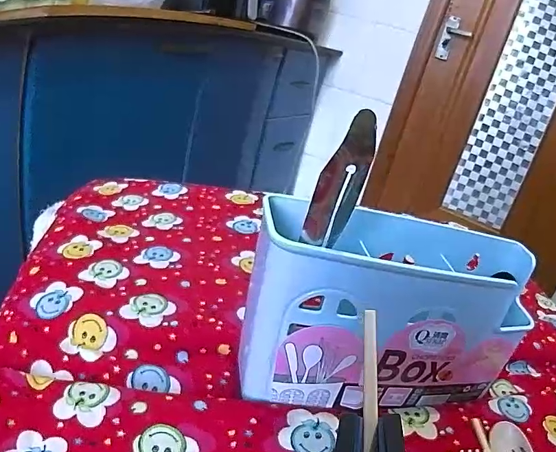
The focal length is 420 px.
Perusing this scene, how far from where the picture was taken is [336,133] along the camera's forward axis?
1666 mm

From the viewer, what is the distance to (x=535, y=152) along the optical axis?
1.340m

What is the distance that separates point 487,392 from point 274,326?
8.30 inches

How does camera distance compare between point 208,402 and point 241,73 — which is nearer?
point 208,402

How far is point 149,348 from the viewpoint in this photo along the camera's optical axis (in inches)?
10.86

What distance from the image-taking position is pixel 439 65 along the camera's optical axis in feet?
4.621

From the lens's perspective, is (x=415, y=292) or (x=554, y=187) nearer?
(x=415, y=292)

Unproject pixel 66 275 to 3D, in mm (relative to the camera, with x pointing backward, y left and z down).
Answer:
(-309, 171, 30)

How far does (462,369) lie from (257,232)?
0.839 ft

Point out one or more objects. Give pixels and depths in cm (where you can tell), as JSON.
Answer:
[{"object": "light-blue utensil box", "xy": [384, 321]}, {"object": "wooden door", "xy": [520, 72], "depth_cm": 128.7}, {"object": "pale chopstick", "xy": [370, 368], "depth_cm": 12.7}, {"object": "knife", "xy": [342, 182], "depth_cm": 17.6}]

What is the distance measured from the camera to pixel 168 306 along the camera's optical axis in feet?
1.009

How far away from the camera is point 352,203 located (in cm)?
18.7

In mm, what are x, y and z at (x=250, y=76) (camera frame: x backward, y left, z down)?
(-1139, 90, -418)

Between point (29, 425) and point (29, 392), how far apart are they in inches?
1.04

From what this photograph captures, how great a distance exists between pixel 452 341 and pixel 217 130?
38.41 inches

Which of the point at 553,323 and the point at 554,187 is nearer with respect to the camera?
the point at 553,323

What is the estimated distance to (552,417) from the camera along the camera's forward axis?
25.4 centimetres

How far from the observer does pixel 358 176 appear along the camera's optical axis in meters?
0.176
